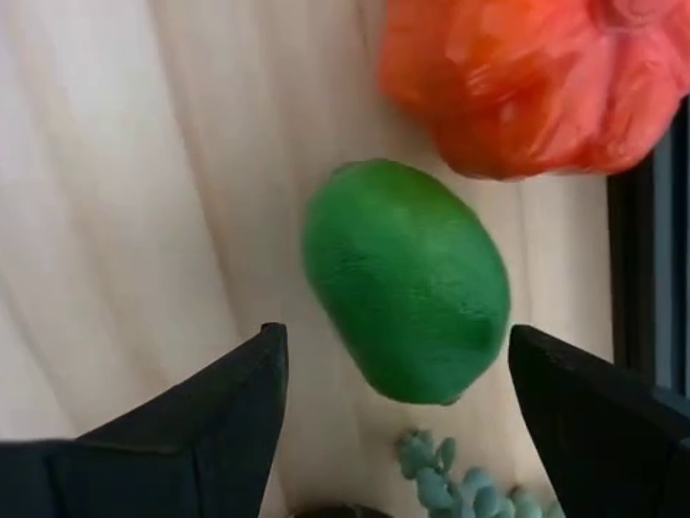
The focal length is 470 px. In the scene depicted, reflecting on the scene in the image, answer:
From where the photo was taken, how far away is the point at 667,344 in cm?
16.0

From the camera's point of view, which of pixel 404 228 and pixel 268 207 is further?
pixel 268 207

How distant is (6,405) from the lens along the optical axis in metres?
0.129

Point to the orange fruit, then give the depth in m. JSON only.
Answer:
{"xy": [554, 72], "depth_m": 0.087}

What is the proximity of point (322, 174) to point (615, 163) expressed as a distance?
0.245 ft

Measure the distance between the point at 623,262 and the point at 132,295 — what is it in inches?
6.34

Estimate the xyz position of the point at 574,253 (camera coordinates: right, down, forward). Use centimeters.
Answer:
(8.1, -0.2, 16.1)

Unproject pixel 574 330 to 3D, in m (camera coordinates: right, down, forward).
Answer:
(0.085, 0.026, 0.169)

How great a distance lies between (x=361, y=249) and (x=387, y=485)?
0.102 m

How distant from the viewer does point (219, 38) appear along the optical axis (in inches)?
4.76

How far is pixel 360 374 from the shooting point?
0.500 feet

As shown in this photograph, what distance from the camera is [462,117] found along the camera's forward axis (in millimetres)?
98

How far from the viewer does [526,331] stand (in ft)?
0.328

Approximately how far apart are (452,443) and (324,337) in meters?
0.059

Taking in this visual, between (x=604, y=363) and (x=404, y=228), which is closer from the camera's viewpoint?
(x=604, y=363)

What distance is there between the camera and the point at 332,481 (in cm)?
15.9

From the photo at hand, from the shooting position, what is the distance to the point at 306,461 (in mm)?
155

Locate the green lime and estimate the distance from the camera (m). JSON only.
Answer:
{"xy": [406, 281], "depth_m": 0.102}
